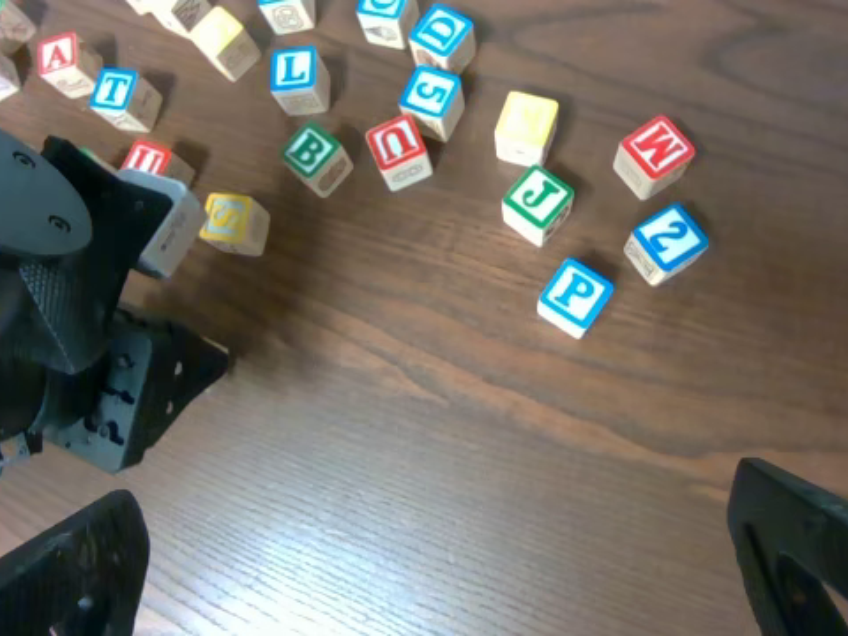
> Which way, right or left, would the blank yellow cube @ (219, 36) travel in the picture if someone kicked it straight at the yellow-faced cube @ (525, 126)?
right
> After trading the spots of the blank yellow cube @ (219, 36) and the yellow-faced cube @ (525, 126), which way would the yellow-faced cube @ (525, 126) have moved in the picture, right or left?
left
